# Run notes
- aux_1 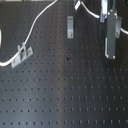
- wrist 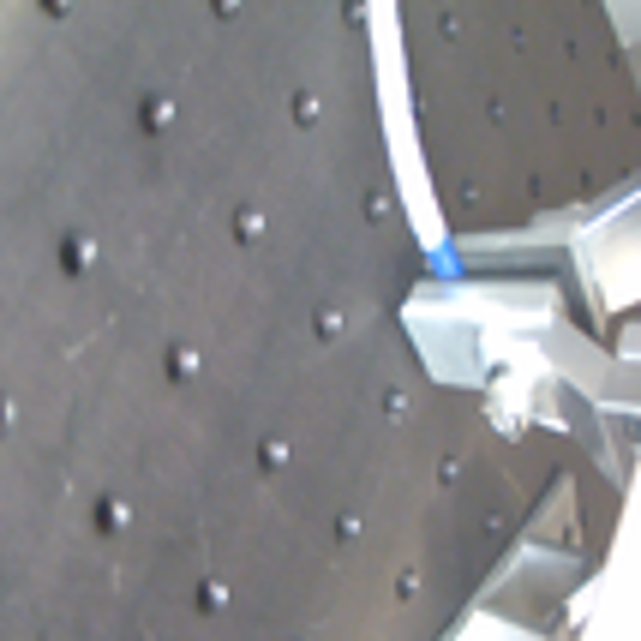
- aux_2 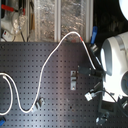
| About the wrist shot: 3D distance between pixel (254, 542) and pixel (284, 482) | 0.4 inches |
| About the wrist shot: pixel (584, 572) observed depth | 6.3 inches |
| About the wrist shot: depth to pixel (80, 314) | 4.0 inches |
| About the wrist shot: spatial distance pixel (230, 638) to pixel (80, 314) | 2.2 inches |
